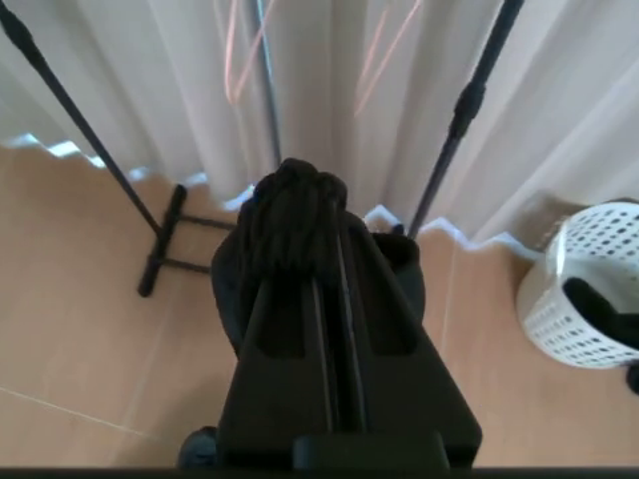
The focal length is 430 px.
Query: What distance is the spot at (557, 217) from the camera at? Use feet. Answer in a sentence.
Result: Looking through the camera, the spot at (557, 217) is about 4.0 ft away.
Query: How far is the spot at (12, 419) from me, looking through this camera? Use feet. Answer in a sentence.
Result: Relative to the camera, the spot at (12, 419) sits at a depth of 4.0 ft.
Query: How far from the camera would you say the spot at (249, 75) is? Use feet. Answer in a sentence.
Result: The z-distance from the camera to the spot at (249, 75) is 3.0 ft.
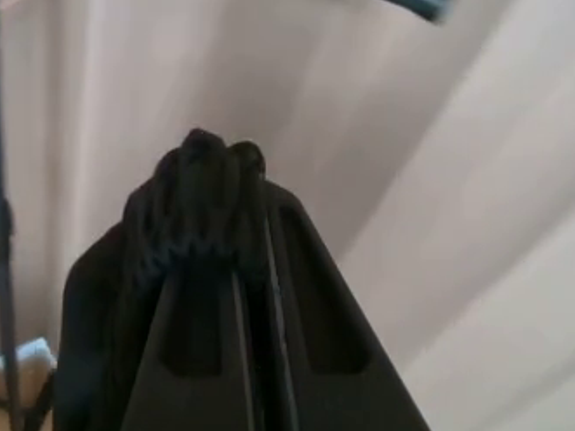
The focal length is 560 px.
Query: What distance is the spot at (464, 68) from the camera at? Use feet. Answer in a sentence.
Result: Looking through the camera, the spot at (464, 68) is about 1.9 ft away.
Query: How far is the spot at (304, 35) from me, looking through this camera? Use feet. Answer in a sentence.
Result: Relative to the camera, the spot at (304, 35) sits at a depth of 1.9 ft.
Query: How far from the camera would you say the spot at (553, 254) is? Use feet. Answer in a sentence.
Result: The z-distance from the camera to the spot at (553, 254) is 2.4 ft.
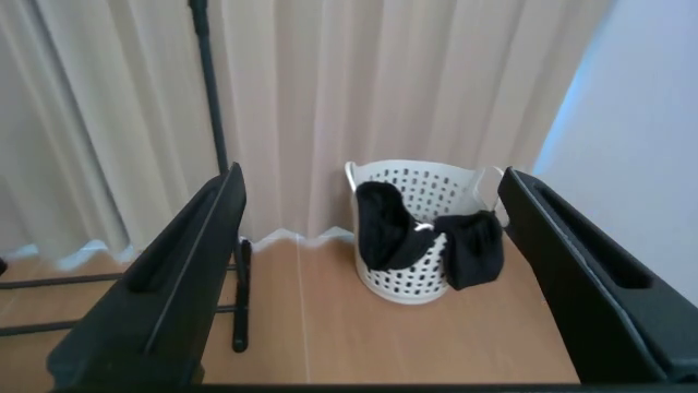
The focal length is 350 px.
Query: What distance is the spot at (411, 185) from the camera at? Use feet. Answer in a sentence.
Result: Looking through the camera, the spot at (411, 185) is about 4.1 ft away.
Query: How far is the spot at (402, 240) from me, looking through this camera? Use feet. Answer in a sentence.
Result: Relative to the camera, the spot at (402, 240) sits at a depth of 2.8 ft.
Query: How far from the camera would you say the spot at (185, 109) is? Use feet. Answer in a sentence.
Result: The z-distance from the camera to the spot at (185, 109) is 3.2 ft.
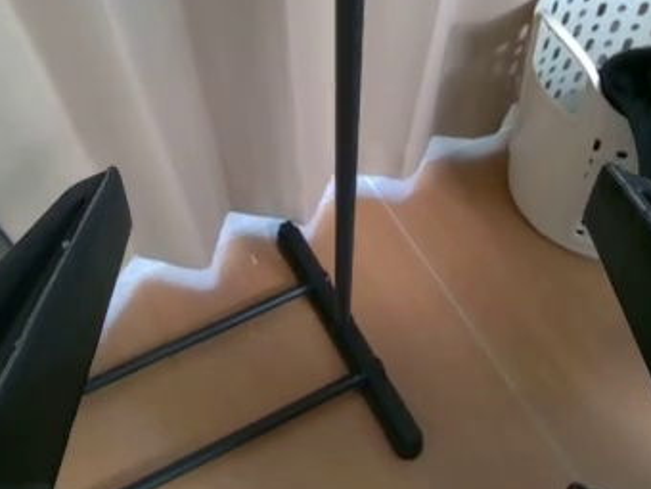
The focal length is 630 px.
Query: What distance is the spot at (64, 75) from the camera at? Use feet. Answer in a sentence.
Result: Looking through the camera, the spot at (64, 75) is about 2.2 ft away.
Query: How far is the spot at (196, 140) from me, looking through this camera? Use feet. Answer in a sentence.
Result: Relative to the camera, the spot at (196, 140) sits at a depth of 2.8 ft.
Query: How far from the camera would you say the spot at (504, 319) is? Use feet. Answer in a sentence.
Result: The z-distance from the camera to the spot at (504, 319) is 3.2 ft.
